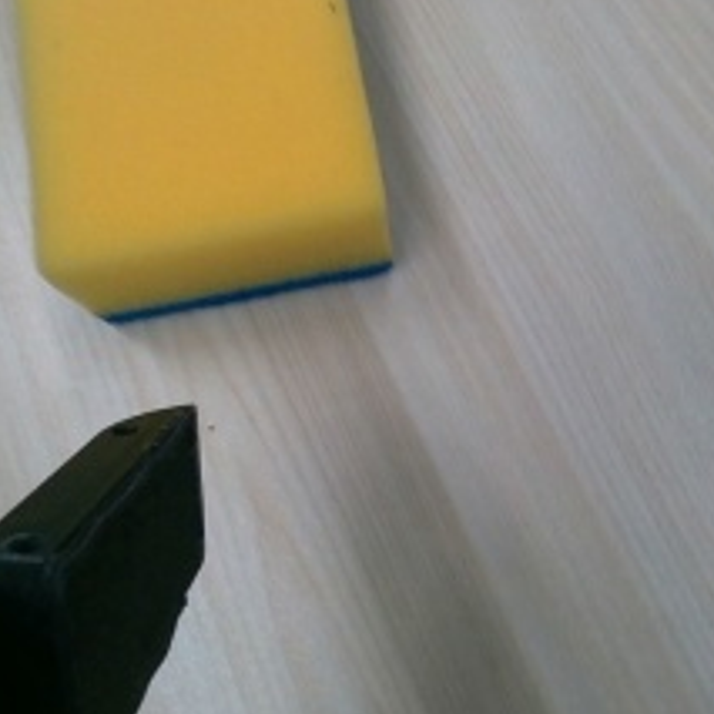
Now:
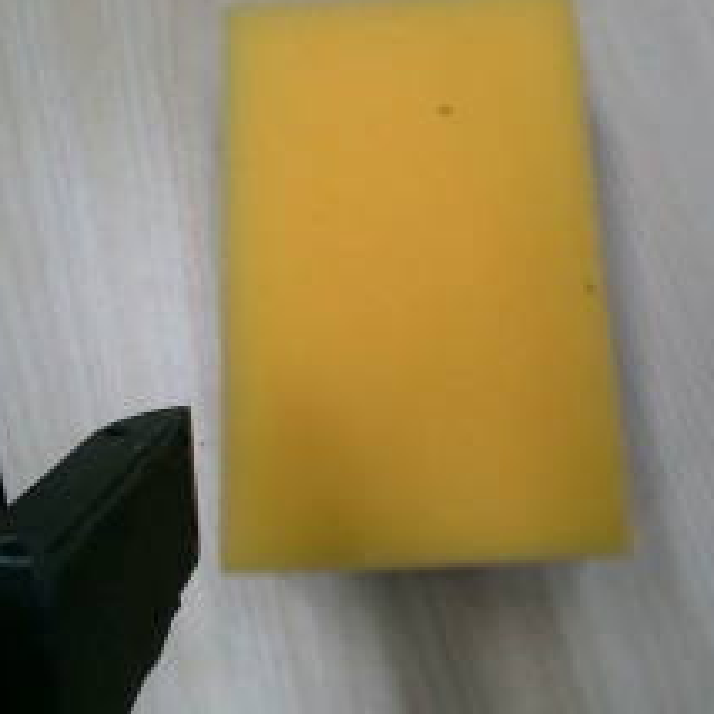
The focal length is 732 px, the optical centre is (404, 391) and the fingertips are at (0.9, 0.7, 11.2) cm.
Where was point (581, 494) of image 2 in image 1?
[338, 157]
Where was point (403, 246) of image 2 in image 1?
out of view
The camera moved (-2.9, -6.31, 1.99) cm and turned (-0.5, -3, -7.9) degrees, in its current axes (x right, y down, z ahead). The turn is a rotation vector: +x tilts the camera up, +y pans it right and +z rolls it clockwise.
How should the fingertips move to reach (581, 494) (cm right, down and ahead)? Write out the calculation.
Match in image 1: (338, 157)
Lens distortion: small
Without the rotation = (338, 157) rotated by (0.5, 3, 7.9) degrees = (409, 146)
Disparity in y = 146 - 494 = -348 px
Pixels from centre = 146 - 391 = -245 px
Depth = (focal length * move down - pixels from centre * move ahead) / disparity = (732 * (-6.31) - (-245) * 1.99) / (-348) = (-4618.92 - (-487.55)) / (-348) = -4131.37 / (-348) = 11.9 cm
Right of the camera = (x - centre x) * depth / focal length = (581 - 404) * 11.9 / 732 = 2.9 cm
Down from the camera = (y - centre y) * depth / focal length = (494 - 391) * 11.9 / 732 = 1.7 cm
From the fingertips = (right, down, depth) - fingertips = (2.9, 1.7, 11.9) - (0.9, 0.7, 11.2) = (2.0, 1.0, 0.7) cm
Between the fingers? maybe
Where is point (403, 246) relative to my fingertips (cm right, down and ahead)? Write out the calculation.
Match in image 1: out of view, so can't triangulate
Estimated depth ~ 13.2 cm
Right of the camera = (x - centre x) * depth / focal length = (403 - 404) * 13.2 / 732 = 0.0 cm
Down from the camera = (y - centre y) * depth / focal length = (246 - 391) * 13.2 / 732 = -2.6 cm
From the fingertips = (right, down, depth) - fingertips = (0.0, -2.6, 13.2) - (0.9, 0.7, 11.2) = (-0.9, -3.3, 2.0) cm
Between the fingers? no
